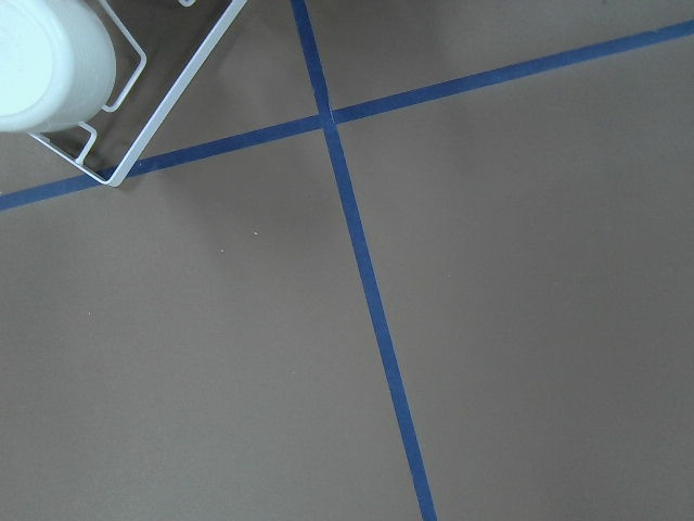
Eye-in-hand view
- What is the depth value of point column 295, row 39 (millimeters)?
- The depth is 348 mm.
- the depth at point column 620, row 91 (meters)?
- 0.350 m.
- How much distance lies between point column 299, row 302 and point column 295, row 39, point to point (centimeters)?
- It's about 18.2 cm.
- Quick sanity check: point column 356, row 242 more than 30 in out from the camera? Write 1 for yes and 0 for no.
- 0
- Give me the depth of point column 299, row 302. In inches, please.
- It's roughly 13.9 in from the lens.
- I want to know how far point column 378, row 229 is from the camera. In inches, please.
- The depth is 13.9 in.
